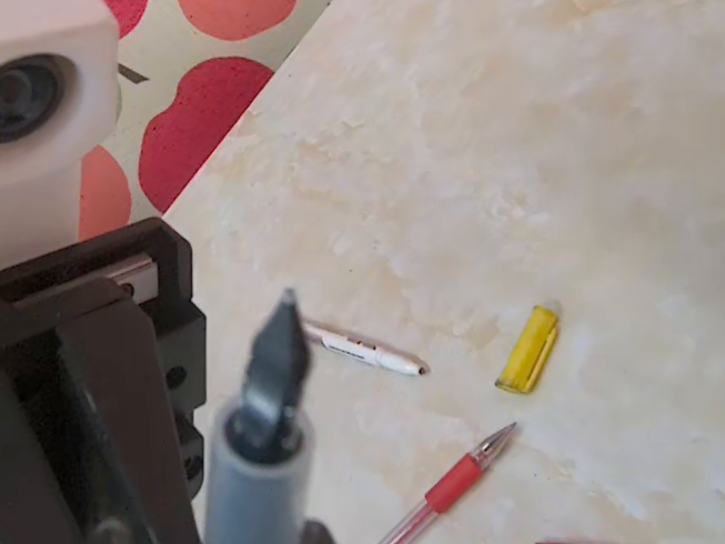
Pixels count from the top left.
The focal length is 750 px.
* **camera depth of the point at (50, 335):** 5.0 inches
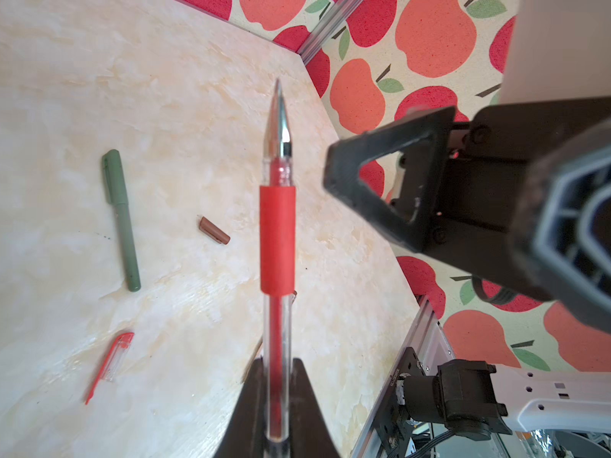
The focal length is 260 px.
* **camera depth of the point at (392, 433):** 16.4 inches
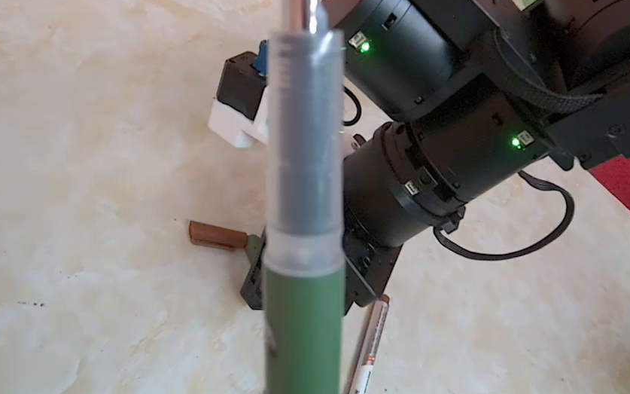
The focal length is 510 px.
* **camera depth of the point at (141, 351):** 12.3 inches
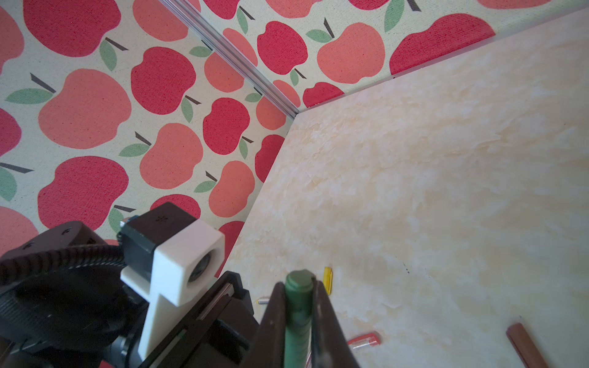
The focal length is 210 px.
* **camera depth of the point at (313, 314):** 3.1 inches
